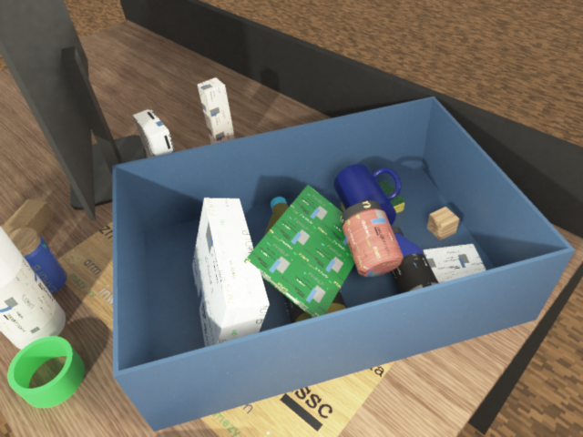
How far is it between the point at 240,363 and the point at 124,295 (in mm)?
194

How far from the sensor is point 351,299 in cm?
79.3

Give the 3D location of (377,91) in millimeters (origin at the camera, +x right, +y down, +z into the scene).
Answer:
(183, -270, 1010)

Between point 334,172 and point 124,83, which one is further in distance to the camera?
point 124,83

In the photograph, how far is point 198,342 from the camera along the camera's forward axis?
29.75 inches

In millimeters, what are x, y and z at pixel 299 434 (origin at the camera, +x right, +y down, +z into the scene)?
(11, 296, 650)

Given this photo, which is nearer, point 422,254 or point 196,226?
point 422,254

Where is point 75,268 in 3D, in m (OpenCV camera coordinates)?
(-0.404, 0.093, 0.885)

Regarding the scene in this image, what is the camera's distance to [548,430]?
4.890ft

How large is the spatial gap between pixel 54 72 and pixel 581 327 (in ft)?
6.040

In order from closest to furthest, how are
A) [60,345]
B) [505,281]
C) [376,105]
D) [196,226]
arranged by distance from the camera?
[505,281] → [60,345] → [196,226] → [376,105]

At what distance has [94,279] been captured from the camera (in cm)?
86.3

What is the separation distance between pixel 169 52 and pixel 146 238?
783mm

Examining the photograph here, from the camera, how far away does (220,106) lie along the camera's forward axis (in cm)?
99.0

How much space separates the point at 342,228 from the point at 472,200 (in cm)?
26.2

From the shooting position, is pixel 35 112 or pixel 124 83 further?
pixel 124 83

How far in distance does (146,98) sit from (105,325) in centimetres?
71.1

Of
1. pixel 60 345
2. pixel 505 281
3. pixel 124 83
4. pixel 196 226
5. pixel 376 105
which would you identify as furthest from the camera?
pixel 124 83

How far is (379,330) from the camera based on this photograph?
636 millimetres

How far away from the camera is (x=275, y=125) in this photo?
116.2 centimetres

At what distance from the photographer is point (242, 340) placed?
0.565 metres

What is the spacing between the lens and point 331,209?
30.81 inches

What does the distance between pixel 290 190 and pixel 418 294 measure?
0.426 m
